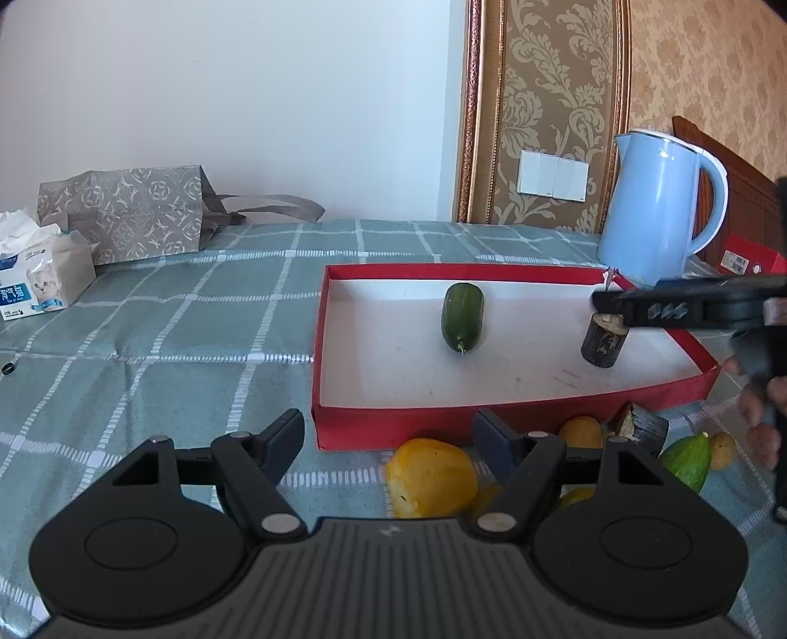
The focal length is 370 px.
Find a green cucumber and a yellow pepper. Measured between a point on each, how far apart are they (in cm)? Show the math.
Green cucumber: pixel (463, 315), depth ≈ 26.7 cm
Yellow pepper: pixel (431, 477), depth ≈ 15.2 cm
Difference across the image ≈ 8.3 cm
Depth difference = 26.7 − 15.2 = 11.5 cm
Straight-line distance = √(difference across the image² + depth difference²) = √(8.3² + 11.5²) = 14.2 cm
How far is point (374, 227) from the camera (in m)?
0.556
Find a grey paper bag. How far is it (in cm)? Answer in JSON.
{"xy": [123, 211], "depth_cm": 38.7}
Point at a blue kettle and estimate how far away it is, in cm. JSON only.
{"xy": [656, 216], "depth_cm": 42.0}
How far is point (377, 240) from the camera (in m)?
0.500
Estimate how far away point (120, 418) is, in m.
0.190
